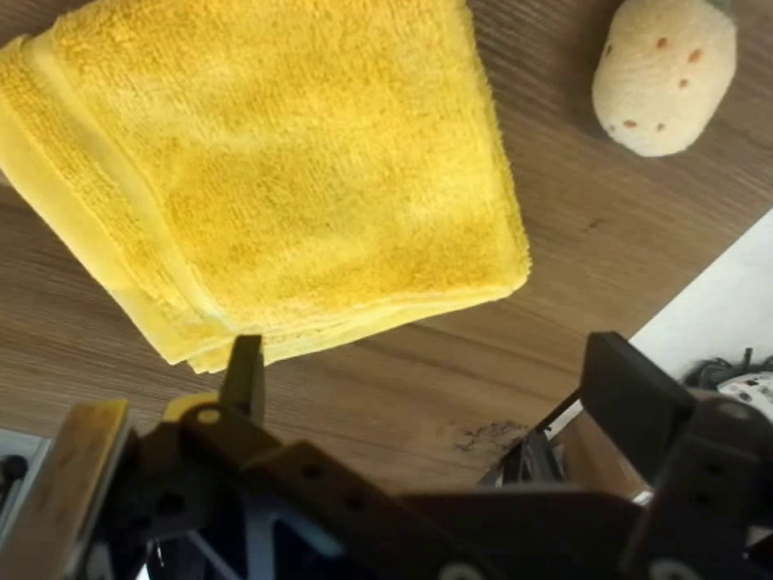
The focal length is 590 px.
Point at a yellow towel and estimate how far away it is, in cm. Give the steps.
Location: (295, 153)
Edge pixels: (41, 217), (494, 105)
Apparent size = √((494 - 41)² + (217 - 105)²) = 467 px
True size ≈ 16.4 cm
Distance = focal length × true size / apparent size = 590 × 16.4 / 467 = 20.7 cm
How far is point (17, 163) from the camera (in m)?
0.203
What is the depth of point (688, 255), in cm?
25.8
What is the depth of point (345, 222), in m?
0.225
